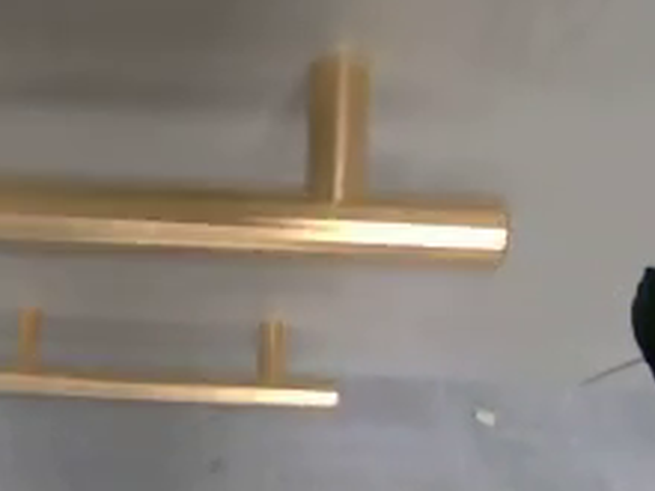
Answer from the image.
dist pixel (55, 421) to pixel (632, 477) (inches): 14
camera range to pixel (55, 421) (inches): 22
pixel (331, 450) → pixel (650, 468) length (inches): 7
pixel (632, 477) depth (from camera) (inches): 23
